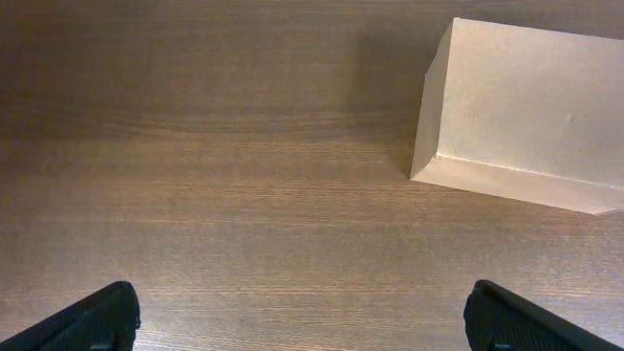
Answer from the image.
The spot at pixel column 314, row 264 has a depth from the camera of 0.358m.
The actual distance between the spot at pixel column 607, row 190 and the spot at pixel column 93, row 285 is close to 0.492m.
The z-distance from the camera to the spot at pixel column 602, row 78 is 0.284m.
The estimated distance from the spot at pixel column 595, row 249 to the spot at pixel column 298, row 325 is 0.313m.
Of the spot at pixel column 12, row 259 and the spot at pixel column 607, row 190, the one with the larger depth is the spot at pixel column 12, row 259.
